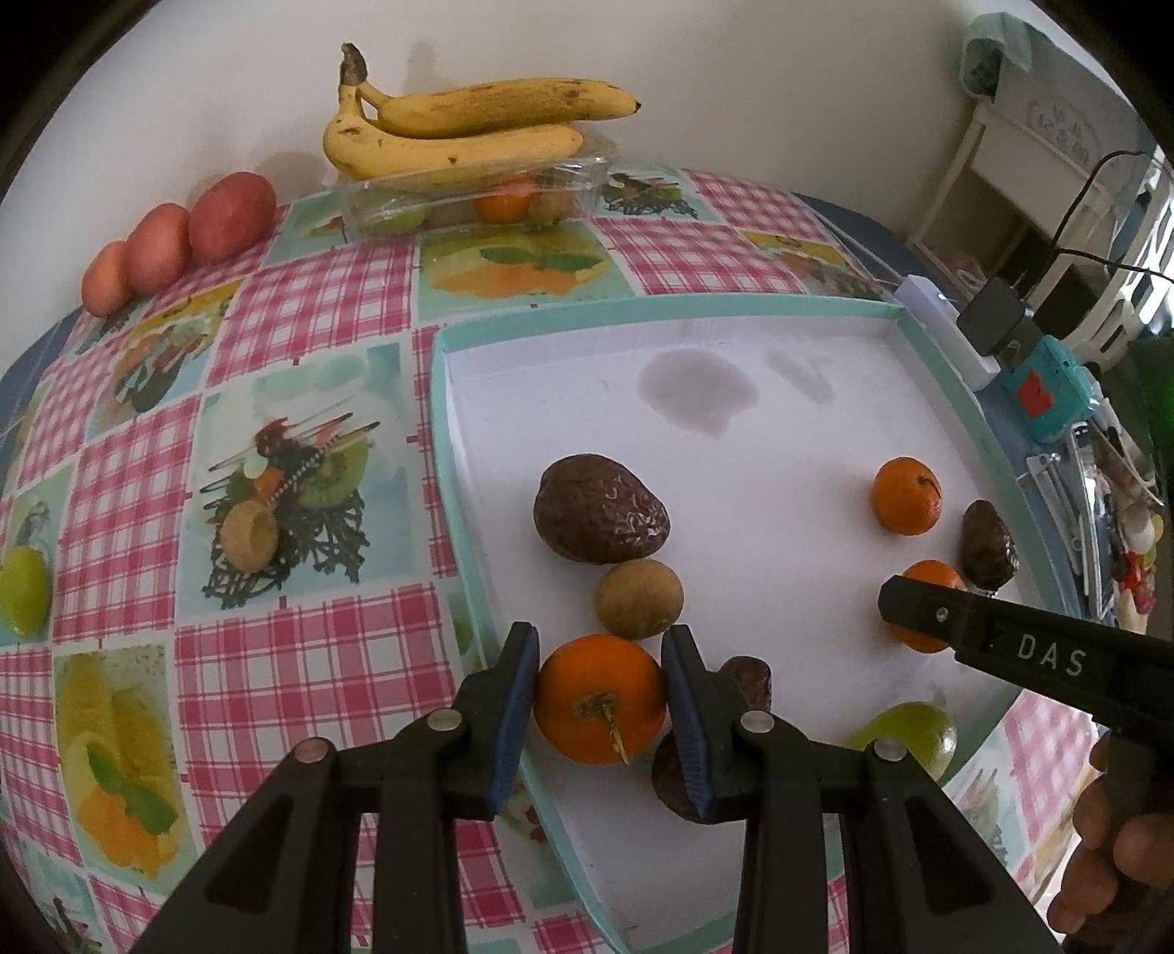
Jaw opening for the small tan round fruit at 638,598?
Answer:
2.6 cm.
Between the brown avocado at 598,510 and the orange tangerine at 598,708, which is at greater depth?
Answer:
The brown avocado.
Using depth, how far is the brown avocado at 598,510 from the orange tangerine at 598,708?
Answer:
5.6 cm.
